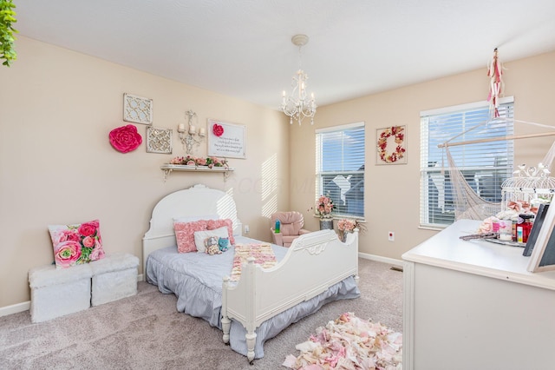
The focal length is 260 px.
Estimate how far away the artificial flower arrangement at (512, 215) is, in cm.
143.7
